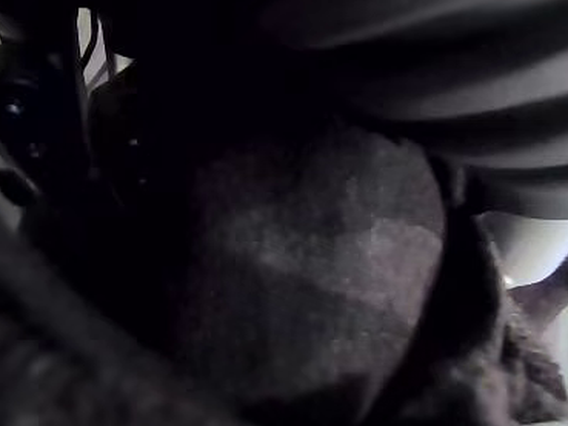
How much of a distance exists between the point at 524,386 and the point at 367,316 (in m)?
0.030

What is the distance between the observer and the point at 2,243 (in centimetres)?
6.6

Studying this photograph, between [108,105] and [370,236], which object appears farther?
[108,105]

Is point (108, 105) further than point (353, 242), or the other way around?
point (108, 105)

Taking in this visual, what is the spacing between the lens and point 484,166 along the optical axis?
3.28 inches

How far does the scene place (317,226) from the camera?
7.3cm

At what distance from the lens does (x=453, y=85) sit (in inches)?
2.74

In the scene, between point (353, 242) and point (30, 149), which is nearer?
point (353, 242)

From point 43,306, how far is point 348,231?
49mm

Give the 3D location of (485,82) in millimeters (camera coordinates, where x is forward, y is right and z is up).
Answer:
(68, 28, 18)

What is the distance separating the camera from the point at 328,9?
64mm

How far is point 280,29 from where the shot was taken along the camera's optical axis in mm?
69

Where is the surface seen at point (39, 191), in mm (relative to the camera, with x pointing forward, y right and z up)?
(100, -55, 5)

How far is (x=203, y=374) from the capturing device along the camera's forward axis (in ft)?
0.242

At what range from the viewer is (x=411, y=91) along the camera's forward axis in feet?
0.238

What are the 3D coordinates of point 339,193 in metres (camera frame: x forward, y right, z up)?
(0.075, 0.009, 0.003)

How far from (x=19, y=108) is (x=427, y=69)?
0.079 meters

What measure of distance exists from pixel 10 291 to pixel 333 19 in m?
0.061

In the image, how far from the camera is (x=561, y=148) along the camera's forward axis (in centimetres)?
7.3

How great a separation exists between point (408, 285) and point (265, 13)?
4.7 cm

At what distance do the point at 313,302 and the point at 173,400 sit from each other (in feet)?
0.085
